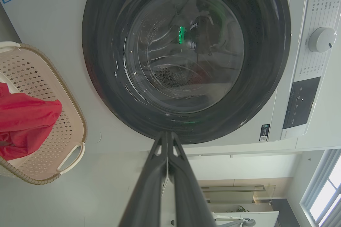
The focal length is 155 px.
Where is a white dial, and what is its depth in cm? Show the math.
Location: (322, 39)
Edge pixels: (319, 52), (324, 26)
Apparent size = sqrt((324 - 319)^2 + (52 - 26)^2) = 26 px
Real size ≈ 5.2 cm
Depth = focal length * real size / apparent size = 155 * 5.2 / 26 = 31.0 cm
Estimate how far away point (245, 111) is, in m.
0.364
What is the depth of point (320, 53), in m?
0.330
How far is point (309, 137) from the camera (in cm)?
45.2
